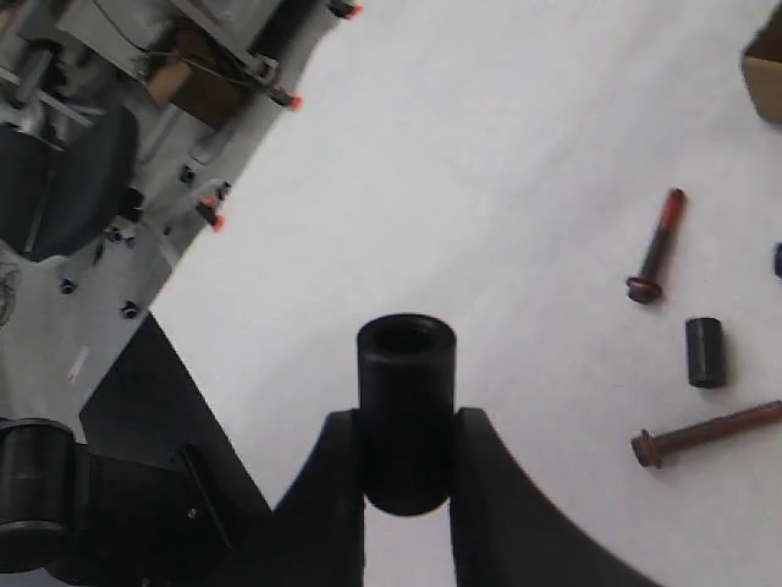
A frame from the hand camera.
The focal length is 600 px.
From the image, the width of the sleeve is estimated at 0.7 inches.
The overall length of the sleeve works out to 1.4 inches.
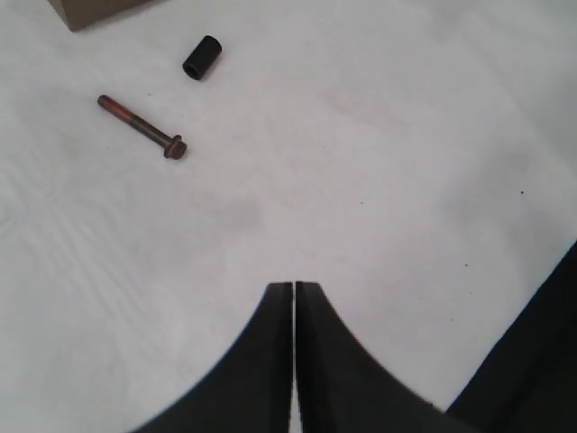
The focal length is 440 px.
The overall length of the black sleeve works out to 1.5 inches.
